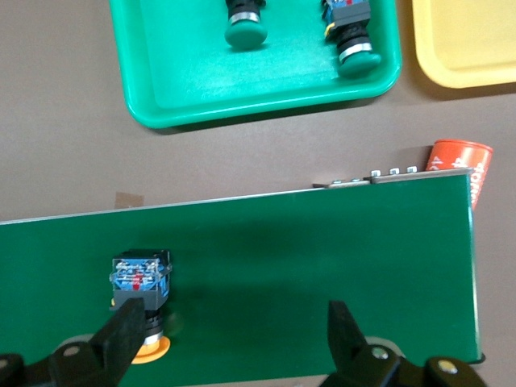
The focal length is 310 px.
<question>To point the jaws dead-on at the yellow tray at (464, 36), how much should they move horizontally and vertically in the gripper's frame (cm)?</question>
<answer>Right by 20.6 centimeters, up by 19.3 centimeters</answer>
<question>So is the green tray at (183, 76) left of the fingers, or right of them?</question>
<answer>Left</answer>
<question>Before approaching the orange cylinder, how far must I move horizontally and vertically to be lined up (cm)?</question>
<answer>Right by 17.7 centimeters, up by 8.3 centimeters</answer>
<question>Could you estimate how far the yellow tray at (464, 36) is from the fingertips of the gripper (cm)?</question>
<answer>32.0 centimeters</answer>
